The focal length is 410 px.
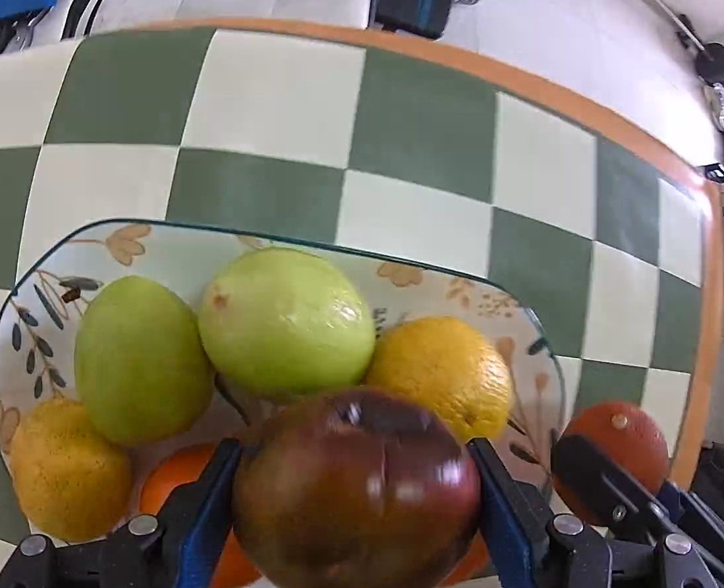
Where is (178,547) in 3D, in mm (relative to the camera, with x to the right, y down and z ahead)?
(-37, 49, 62)

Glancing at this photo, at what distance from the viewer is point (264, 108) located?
17.9 cm

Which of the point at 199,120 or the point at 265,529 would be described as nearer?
the point at 265,529

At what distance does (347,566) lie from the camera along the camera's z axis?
0.244 feet

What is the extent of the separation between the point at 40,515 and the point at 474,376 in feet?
0.567

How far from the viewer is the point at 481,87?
0.685ft

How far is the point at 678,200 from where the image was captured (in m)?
0.257

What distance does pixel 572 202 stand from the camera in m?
0.223

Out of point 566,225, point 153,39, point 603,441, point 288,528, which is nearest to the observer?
point 288,528

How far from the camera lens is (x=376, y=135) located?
0.193 metres

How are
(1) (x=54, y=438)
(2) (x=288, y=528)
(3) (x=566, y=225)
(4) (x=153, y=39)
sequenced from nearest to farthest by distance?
(2) (x=288, y=528) < (1) (x=54, y=438) < (4) (x=153, y=39) < (3) (x=566, y=225)

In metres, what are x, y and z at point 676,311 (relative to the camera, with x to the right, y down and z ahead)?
(0.254, 0.006, 0.254)

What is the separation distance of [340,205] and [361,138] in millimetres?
37

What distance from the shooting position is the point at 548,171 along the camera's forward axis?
0.719 feet

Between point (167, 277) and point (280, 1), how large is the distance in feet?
1.764

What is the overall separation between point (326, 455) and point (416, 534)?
27mm

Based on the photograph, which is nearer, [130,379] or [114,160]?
[130,379]

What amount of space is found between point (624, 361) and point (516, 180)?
14.7 cm

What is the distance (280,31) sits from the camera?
18.4cm

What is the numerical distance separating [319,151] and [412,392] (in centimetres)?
12.1

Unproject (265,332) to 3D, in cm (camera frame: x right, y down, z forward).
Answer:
(-2.9, 1.1, 11.8)

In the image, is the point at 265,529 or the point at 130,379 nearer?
the point at 265,529

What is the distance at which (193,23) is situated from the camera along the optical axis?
177mm
